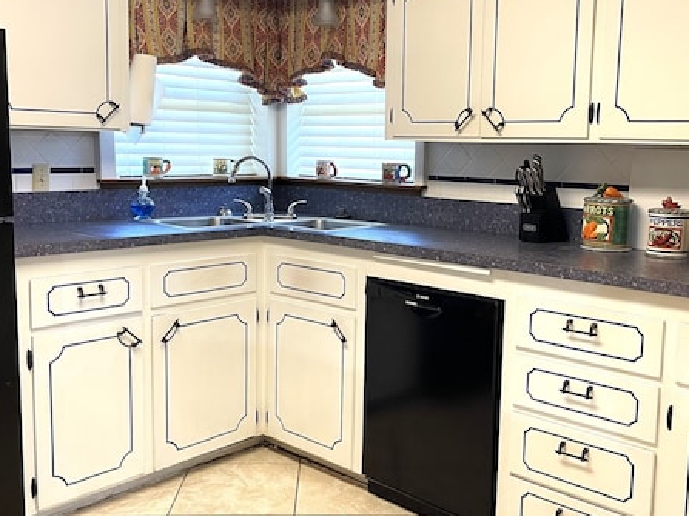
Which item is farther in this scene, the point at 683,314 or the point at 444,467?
the point at 444,467

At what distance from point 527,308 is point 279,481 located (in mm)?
1298

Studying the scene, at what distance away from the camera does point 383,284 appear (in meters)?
2.63

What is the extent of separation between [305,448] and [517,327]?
118cm

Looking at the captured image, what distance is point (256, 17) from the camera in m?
3.49

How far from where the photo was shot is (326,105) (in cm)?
365

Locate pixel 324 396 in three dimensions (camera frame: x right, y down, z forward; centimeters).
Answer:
(-8, 55, 291)

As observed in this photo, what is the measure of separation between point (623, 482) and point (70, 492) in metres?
1.84

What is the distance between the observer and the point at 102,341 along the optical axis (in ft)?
8.55

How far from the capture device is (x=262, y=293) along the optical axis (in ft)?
10.1

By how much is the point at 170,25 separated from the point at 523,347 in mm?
2068

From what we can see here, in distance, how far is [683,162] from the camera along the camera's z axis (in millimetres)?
2449

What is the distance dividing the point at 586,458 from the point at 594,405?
166mm

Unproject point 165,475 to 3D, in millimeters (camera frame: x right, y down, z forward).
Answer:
(-709, 863, 2942)

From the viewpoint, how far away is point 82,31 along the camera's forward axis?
8.98 ft

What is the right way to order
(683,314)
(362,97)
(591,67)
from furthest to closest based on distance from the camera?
(362,97), (591,67), (683,314)

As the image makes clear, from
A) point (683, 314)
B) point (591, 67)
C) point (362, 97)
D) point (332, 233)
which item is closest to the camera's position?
point (683, 314)

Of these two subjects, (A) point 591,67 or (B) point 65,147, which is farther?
(B) point 65,147

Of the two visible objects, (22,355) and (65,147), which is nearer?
(22,355)

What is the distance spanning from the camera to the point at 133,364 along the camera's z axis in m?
2.71

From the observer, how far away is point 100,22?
2789 millimetres

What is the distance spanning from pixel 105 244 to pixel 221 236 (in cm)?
49

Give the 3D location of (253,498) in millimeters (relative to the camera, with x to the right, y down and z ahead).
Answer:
(-343, 909, 2791)
